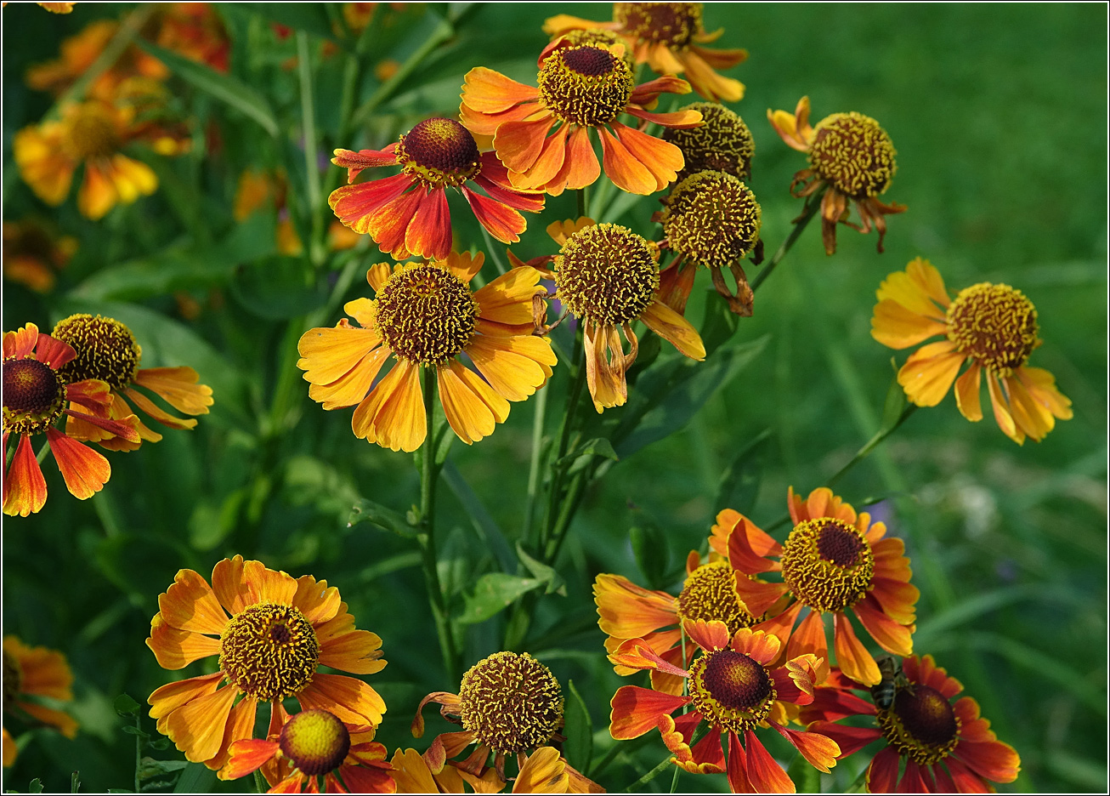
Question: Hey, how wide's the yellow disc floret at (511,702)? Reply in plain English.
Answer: 0.019 metres, roughly.

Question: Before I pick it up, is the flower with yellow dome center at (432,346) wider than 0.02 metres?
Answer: yep

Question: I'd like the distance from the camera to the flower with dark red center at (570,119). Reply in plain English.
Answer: I'd say 0.312 metres.

